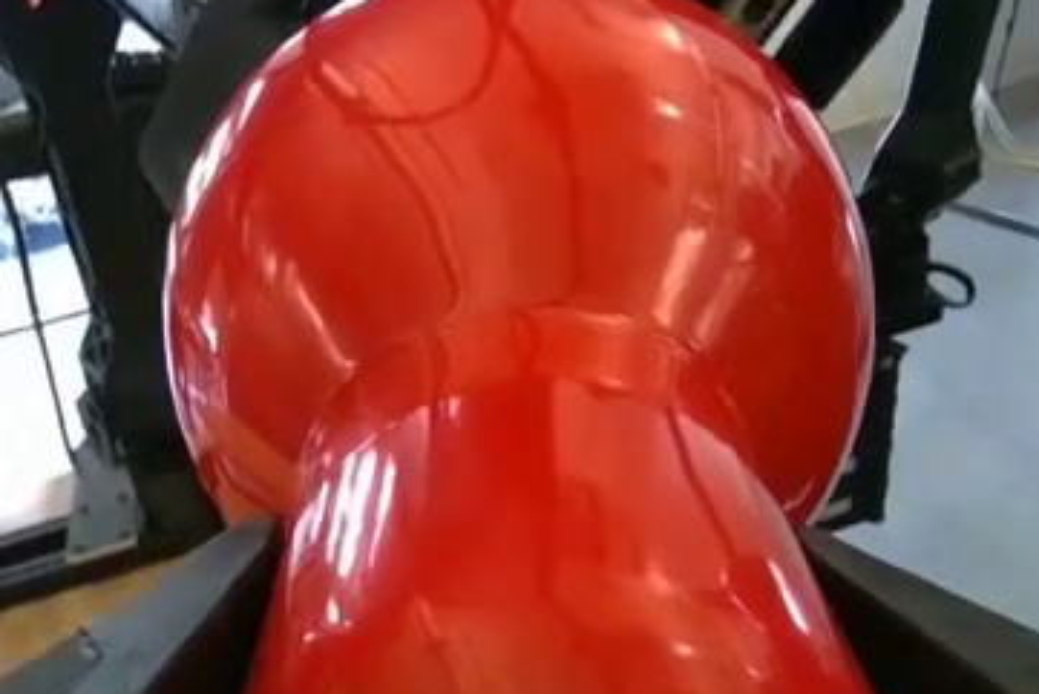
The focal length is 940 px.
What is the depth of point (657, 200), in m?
0.103
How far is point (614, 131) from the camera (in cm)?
10.5
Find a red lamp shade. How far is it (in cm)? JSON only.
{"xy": [519, 309], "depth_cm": 10.1}
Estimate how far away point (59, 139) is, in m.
0.528
